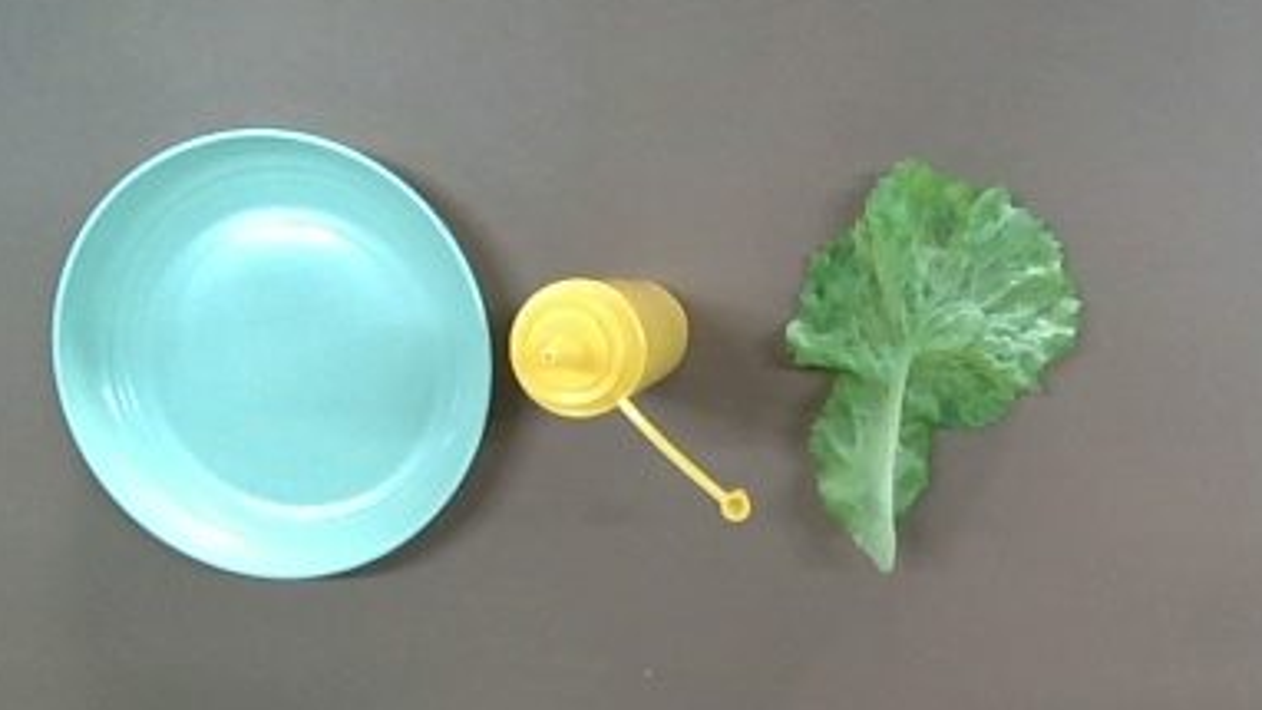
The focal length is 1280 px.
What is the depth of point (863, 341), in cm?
55.7
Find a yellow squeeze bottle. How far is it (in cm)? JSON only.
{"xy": [593, 338], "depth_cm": 43.1}
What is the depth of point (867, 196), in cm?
56.8
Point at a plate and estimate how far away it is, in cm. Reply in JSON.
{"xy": [269, 318], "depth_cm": 58.1}
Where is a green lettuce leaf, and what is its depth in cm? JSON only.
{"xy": [939, 305], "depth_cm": 55.2}
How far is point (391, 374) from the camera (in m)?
0.582
